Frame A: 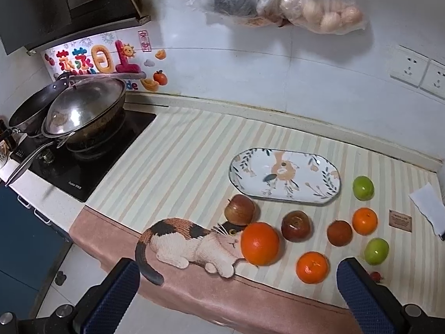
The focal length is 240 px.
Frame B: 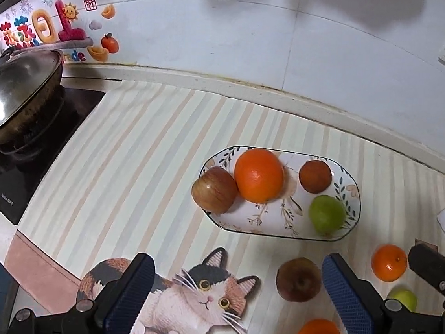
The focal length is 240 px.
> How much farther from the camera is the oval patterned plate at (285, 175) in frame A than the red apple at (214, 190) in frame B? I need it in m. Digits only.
0.278
